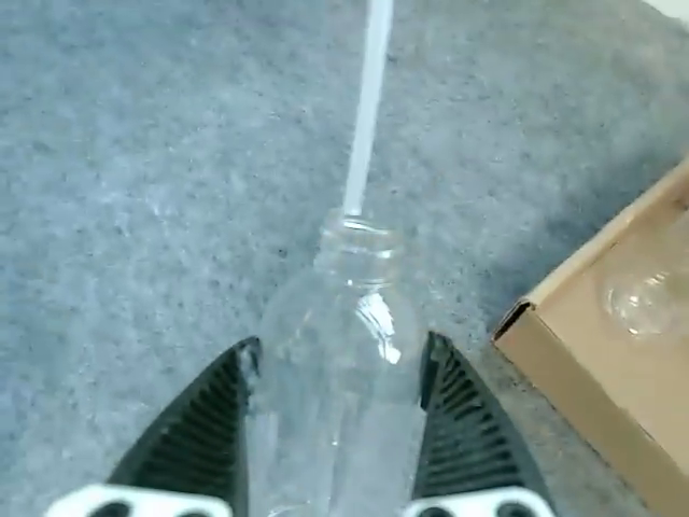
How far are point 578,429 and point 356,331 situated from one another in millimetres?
125

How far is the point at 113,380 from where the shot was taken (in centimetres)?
19.7

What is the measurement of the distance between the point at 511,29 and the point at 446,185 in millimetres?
151

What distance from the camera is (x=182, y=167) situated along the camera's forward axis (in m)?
0.254

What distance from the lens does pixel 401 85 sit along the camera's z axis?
30.0 centimetres

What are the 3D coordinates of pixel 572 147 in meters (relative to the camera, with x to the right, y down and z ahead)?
(0.127, -0.066, 0.287)

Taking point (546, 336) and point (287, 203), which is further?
point (287, 203)

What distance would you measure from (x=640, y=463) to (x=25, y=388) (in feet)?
0.780

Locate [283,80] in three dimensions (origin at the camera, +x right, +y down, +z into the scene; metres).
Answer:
(-0.044, -0.108, 0.293)

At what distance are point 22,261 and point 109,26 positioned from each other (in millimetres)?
168

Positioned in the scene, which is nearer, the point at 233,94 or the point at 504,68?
the point at 233,94

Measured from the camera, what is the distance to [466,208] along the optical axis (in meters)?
0.258

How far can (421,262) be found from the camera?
239 mm

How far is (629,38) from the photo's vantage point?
0.346 meters

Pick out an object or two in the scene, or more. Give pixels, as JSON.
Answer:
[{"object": "clear bottle", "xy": [339, 371]}]

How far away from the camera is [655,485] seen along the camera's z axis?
0.590 feet

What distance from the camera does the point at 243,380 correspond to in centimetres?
10.9

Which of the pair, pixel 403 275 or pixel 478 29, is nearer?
pixel 403 275
